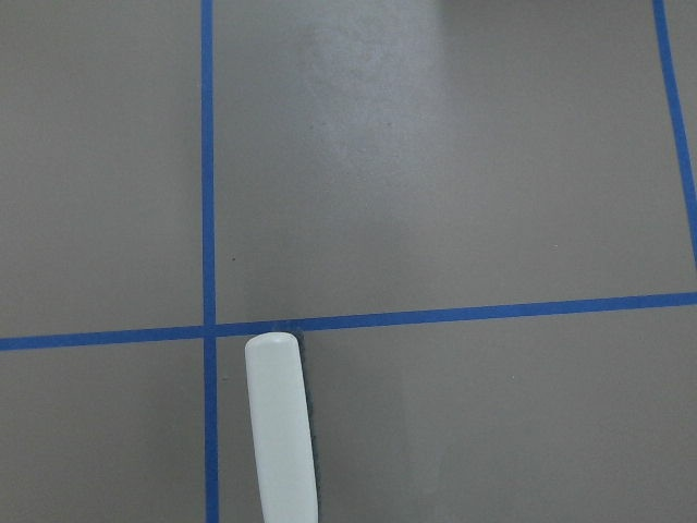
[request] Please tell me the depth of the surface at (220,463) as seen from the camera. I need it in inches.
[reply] 15.3 in
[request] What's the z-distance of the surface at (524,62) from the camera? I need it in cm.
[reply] 43.2 cm
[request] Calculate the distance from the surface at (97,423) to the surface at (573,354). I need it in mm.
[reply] 379 mm
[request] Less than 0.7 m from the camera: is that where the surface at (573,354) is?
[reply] yes
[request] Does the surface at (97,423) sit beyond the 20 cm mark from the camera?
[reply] yes
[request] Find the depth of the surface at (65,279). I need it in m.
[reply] 0.412 m
